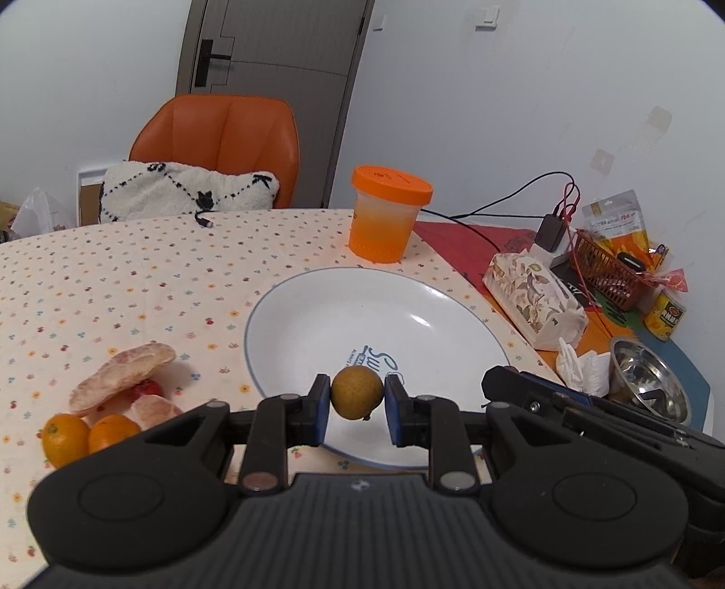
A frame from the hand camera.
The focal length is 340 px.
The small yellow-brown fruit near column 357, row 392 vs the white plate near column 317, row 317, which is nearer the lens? The small yellow-brown fruit is closer.
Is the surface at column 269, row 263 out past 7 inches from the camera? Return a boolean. True
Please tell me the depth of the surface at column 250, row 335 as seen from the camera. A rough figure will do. 0.22 metres or so.
